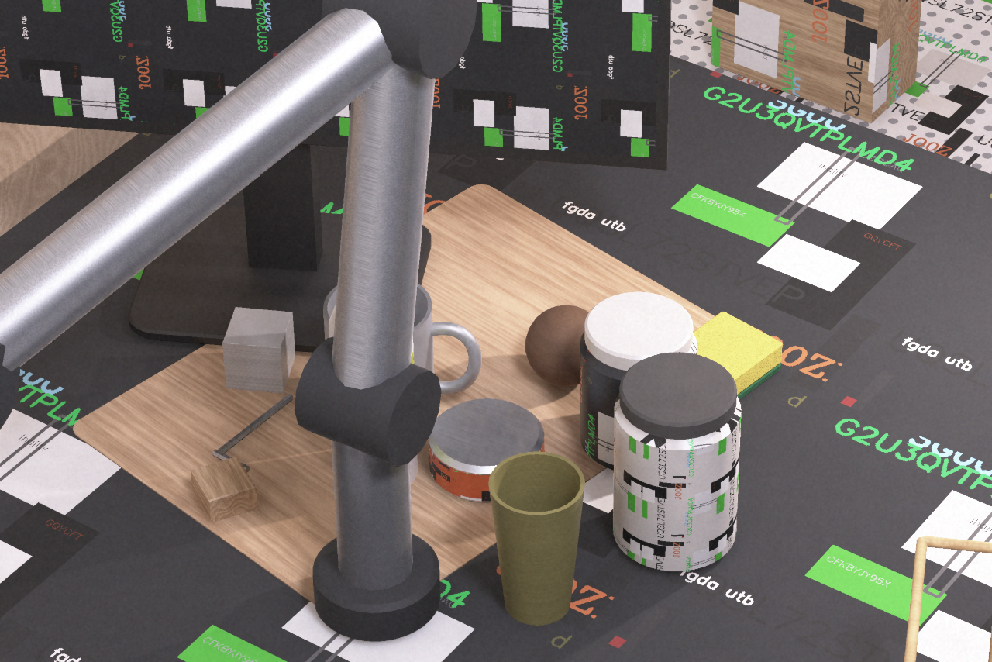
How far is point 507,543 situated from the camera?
2345 millimetres

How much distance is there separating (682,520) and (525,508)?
0.362ft

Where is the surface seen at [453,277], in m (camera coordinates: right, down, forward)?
(-0.033, -0.043, 2.703)

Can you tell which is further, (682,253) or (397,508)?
(682,253)

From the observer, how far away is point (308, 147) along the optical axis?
2620mm

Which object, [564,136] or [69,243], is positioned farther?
[564,136]

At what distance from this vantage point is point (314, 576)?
2.384 m

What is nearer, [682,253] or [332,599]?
[332,599]

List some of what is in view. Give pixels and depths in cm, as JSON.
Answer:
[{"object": "cube", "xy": [259, 349], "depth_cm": 256.8}, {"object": "ball", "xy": [556, 344], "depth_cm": 255.4}]

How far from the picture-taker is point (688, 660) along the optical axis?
2.361m

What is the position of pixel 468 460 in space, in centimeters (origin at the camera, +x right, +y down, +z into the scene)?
(-2.0, 9.4, 247.5)

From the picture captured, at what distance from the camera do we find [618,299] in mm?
2494

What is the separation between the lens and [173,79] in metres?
2.585

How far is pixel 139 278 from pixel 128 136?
33.0cm

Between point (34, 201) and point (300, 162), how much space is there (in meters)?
0.385

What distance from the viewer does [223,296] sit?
105.15 inches

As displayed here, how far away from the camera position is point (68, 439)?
8.381 feet

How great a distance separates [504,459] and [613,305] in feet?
0.450
